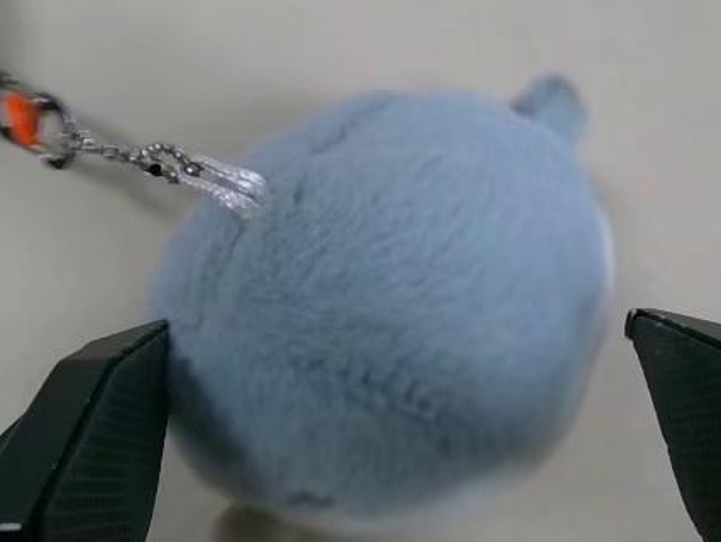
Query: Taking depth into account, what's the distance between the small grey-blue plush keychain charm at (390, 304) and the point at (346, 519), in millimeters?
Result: About 29 mm.
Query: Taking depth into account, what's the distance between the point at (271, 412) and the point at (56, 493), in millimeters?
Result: About 30 mm.
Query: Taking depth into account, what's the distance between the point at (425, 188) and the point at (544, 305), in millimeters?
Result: About 23 mm.
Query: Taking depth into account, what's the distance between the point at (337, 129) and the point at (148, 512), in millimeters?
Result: About 59 mm.
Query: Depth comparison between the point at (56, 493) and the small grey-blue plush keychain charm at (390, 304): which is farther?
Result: The small grey-blue plush keychain charm at (390, 304), I'd say.
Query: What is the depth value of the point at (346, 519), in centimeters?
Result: Somewhere near 8.7 cm.
